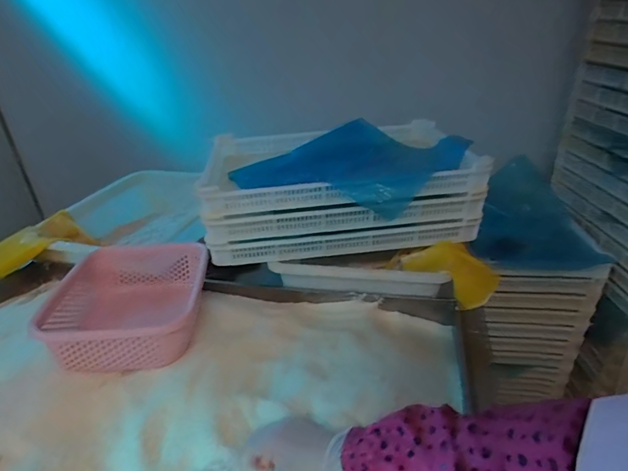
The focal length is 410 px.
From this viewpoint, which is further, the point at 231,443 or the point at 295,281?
the point at 295,281

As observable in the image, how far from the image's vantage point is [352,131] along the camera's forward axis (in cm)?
108.1

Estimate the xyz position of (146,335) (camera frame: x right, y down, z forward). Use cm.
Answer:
(-26.5, 15.7, 64.4)

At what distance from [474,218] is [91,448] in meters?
0.78

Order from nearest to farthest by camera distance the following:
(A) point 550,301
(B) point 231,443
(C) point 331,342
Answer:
(B) point 231,443
(C) point 331,342
(A) point 550,301

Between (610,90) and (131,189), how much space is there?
1535mm

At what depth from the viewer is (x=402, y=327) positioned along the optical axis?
83.3 cm

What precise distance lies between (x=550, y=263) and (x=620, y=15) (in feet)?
2.20

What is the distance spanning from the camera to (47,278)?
108.3 centimetres

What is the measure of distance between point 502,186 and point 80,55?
80.40 inches

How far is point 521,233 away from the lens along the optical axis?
143.6 centimetres

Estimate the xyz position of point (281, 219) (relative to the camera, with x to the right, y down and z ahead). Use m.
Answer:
(-0.066, -0.032, 0.827)

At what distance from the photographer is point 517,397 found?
53.63 inches

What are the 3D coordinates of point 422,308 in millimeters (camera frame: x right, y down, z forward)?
(225, 152, 848)

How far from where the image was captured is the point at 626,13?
3.302 feet

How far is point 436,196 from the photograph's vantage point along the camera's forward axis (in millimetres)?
822

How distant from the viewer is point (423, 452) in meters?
0.39

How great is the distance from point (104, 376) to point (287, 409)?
31.1cm

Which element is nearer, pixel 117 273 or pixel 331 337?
pixel 331 337

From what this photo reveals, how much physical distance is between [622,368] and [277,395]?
47.83 inches

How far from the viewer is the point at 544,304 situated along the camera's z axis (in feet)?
4.03

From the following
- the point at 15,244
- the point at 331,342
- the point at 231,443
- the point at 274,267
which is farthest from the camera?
the point at 15,244

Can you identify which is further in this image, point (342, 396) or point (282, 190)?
point (282, 190)
